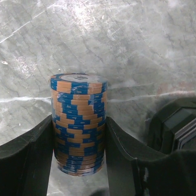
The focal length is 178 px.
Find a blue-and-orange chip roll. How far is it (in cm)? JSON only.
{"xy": [78, 122], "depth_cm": 11.3}
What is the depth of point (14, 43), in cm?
14.0
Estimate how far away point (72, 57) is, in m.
0.141
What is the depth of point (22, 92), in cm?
15.2
